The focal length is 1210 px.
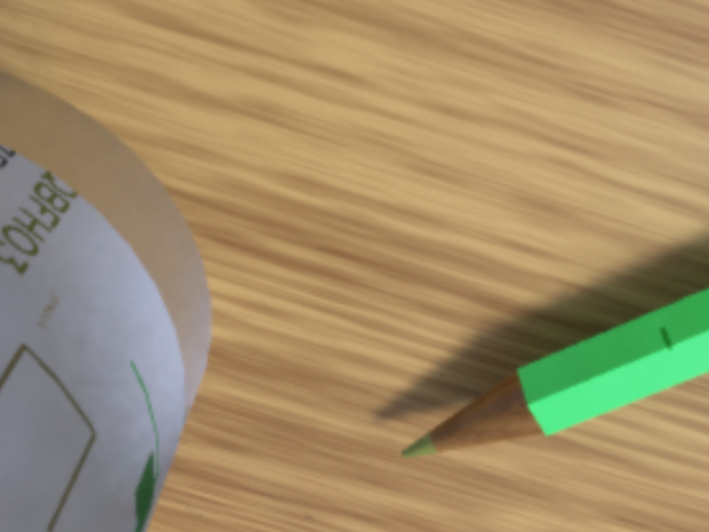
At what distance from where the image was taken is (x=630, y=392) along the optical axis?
0.132 meters

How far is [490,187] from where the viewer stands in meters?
0.132

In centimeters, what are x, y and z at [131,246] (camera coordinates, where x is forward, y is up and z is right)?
(12.3, 0.2, -2.3)

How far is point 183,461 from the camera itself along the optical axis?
0.154 meters

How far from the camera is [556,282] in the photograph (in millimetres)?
137

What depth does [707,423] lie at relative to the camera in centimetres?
14.4

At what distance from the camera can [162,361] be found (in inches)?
4.80

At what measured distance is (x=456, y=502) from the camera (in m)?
0.153

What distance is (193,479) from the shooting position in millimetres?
155

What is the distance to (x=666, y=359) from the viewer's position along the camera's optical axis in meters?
0.130
